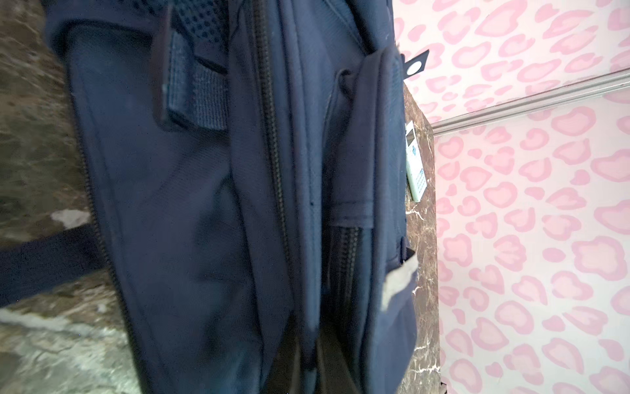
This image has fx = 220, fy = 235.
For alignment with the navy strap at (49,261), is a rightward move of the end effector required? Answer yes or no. No
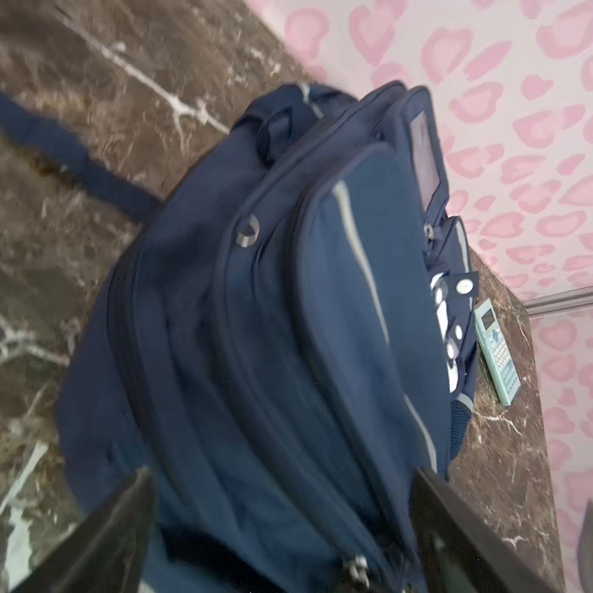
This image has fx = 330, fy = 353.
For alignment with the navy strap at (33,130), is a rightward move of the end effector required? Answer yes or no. No
